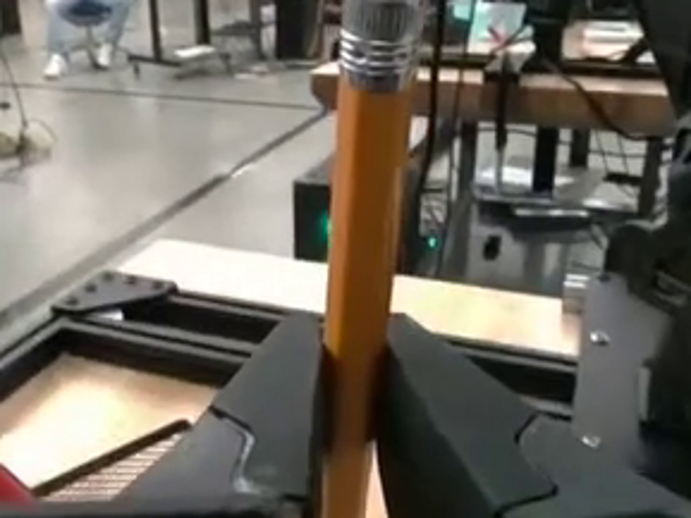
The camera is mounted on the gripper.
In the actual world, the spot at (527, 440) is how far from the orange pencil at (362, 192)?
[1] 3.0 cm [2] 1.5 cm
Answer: [1] 3.0 cm
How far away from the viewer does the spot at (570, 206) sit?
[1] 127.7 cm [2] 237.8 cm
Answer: [2] 237.8 cm
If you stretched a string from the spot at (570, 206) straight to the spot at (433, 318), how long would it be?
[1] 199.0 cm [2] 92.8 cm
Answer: [1] 199.0 cm
